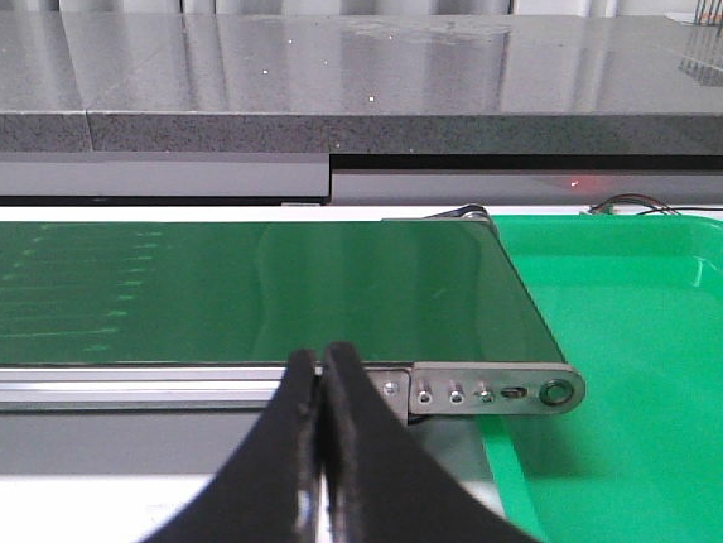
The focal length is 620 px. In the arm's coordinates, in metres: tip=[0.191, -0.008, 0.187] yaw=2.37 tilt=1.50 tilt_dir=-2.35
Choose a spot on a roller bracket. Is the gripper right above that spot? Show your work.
Roller bracket: pixel (496, 393)
Spot straight below the gripper: below the image
Offset right in the image ≈ 0.083 m
Offset up in the image ≈ 0.140 m
Image right, in the arm's axes = (cos(yaw), sin(yaw)) = (cos(2.37), sin(2.37)) = (-0.717, 0.697)
Image up, in the arm's axes = (-sin(yaw), cos(yaw)) = (-0.697, -0.717)
Move = offset right × image right + offset up × image up = 0.083 × (-0.717, 0.697) + 0.140 × (-0.697, -0.717) = (-0.157, -0.043) m
New position = tip + move = (0.191, -0.008) + (-0.157, -0.043) = (0.034, -0.051) m
Distance to move = √((-0.157)² + (-0.043)²) = 0.163 m
Lined up (within 0.02 m)? 0.163 ≥ 0.02, so no
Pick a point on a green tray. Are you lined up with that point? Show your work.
Green tray: pixel (622, 355)
Spot straight below the gripper: below the image
Offset right in the image ≈ 0.198 m
Offset up in the image ≈ 0.240 m
Image right, in the arm's axes = (cos(yaw), sin(yaw)) = (cos(2.37), sin(2.37)) = (-0.717, 0.697)
Image up, in the arm's axes = (-sin(yaw), cos(yaw)) = (-0.697, -0.717)
Move = offset right × image right + offset up × image up = 0.198 × (-0.717, 0.697) + 0.240 × (-0.697, -0.717) = (-0.309, -0.034) m
New position = tip + move = (0.191, -0.008) + (-0.309, -0.034) = (-0.118, -0.042) m
Distance to move = √((-0.309)² + (-0.034)²) = 0.311 m
Lined up (within 0.02 m)? 0.311 ≥ 0.02, so no
